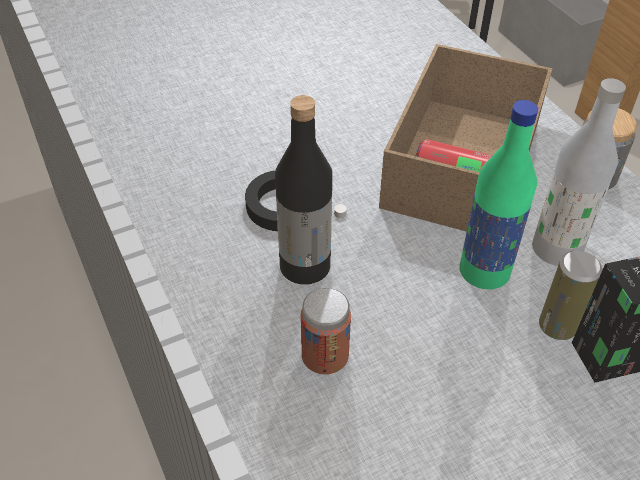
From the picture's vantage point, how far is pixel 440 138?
53.20 inches

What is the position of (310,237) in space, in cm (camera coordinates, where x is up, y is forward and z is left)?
(0.3, 106.0, 1.3)

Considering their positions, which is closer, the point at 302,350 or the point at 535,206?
the point at 302,350

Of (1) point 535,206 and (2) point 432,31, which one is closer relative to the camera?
(1) point 535,206

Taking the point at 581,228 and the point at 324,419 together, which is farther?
the point at 581,228

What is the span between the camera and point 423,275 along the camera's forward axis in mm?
1146

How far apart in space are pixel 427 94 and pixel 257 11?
0.473 m

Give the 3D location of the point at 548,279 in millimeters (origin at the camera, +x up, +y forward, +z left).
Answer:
(-58, 1142, -336)

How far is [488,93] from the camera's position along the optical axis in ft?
4.481

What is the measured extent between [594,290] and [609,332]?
55mm

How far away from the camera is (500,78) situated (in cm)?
133.6

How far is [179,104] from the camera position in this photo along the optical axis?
4.648ft

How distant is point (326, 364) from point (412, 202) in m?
0.325

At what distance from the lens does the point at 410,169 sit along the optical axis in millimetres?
1157

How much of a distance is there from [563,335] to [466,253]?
173 millimetres

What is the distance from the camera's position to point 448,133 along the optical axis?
53.56 inches

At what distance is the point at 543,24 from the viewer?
9.500ft

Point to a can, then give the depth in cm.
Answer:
[569,294], 99.5 cm
